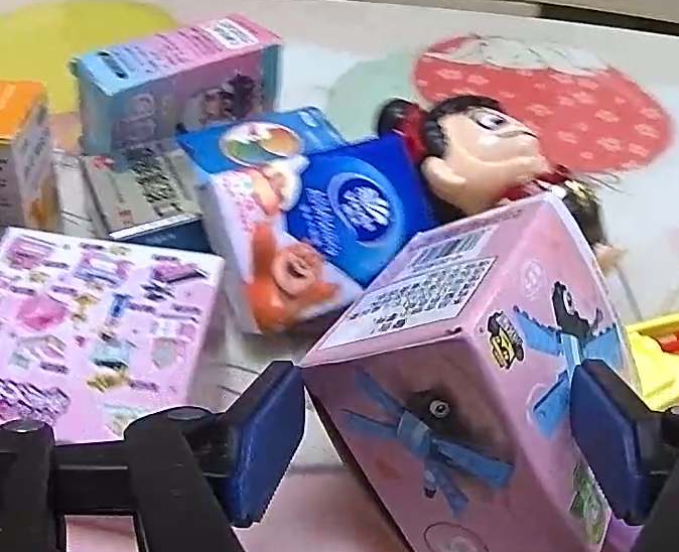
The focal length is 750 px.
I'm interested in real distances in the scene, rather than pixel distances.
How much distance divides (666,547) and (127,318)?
14.9 cm

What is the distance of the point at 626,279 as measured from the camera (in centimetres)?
27.3

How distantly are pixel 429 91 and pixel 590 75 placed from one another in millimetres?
100

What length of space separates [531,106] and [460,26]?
8.6 centimetres

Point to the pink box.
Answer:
[474,367]

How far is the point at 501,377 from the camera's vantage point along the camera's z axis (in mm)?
128

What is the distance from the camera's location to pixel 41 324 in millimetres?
183

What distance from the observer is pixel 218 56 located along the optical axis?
27.7 centimetres

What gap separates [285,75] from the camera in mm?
365

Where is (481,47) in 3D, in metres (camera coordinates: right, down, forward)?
(0.078, -0.127, 0.404)

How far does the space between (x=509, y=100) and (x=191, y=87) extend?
168 millimetres

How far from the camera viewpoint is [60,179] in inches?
11.58

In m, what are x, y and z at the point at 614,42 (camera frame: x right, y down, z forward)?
(0.167, -0.143, 0.427)

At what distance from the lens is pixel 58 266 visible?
0.197 meters

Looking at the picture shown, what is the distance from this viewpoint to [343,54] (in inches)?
15.17
